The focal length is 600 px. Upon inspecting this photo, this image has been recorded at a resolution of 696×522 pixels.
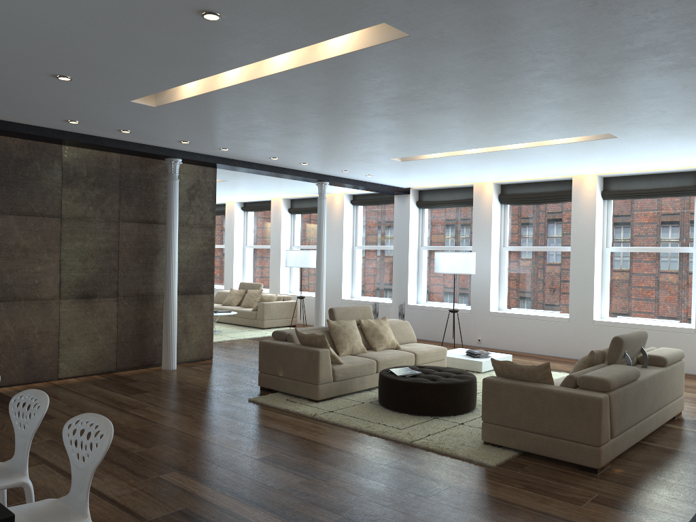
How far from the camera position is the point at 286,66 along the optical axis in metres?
4.55

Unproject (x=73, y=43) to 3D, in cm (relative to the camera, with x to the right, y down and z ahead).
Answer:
(-186, -147, 407)

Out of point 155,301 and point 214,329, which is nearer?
point 155,301

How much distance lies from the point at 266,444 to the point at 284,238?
32.5 feet

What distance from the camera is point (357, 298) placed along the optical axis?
1346 cm

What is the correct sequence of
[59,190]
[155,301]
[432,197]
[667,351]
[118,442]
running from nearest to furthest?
[118,442] < [667,351] < [59,190] < [155,301] < [432,197]

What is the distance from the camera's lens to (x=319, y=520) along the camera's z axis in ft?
11.9

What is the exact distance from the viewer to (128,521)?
357 cm

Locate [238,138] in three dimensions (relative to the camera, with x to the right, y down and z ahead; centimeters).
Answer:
(-132, -147, 724)

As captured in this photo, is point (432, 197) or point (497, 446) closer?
point (497, 446)

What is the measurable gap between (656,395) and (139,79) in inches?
211

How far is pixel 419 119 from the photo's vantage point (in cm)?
605

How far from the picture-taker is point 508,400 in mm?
4994

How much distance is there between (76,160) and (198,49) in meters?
4.16

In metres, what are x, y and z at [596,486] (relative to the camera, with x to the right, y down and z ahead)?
(1.77, 1.61, 4.29)

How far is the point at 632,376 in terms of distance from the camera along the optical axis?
5.05 m

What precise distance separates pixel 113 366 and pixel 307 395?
3002mm

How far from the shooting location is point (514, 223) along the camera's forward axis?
11.0 metres

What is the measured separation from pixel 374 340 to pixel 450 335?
3.98 meters

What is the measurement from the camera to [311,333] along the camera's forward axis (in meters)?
7.30

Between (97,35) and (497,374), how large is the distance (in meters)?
4.04

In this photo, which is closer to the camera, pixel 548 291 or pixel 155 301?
pixel 155 301

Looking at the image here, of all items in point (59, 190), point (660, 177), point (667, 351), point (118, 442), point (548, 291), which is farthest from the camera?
point (548, 291)
